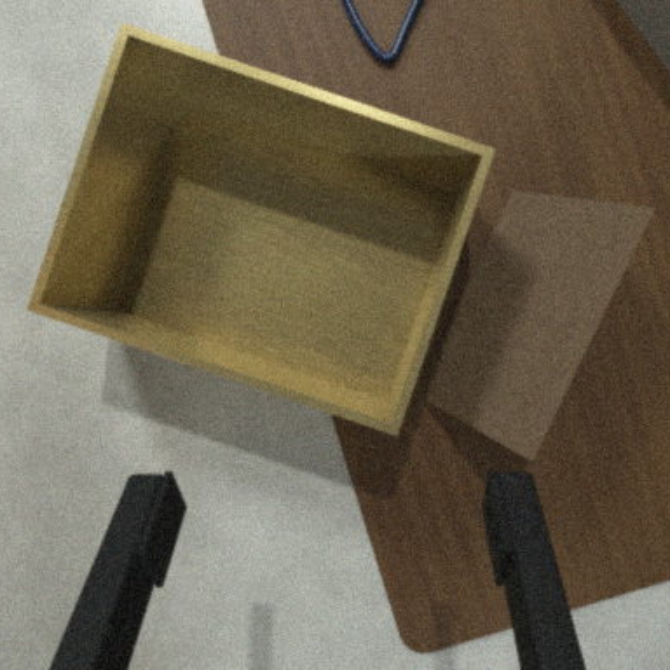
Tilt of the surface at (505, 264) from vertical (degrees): 42
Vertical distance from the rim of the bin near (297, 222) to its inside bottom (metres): 0.055
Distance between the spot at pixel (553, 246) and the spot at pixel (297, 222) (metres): 0.113
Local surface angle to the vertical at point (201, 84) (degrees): 0
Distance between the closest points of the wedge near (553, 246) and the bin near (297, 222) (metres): 0.008
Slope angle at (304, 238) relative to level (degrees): 0
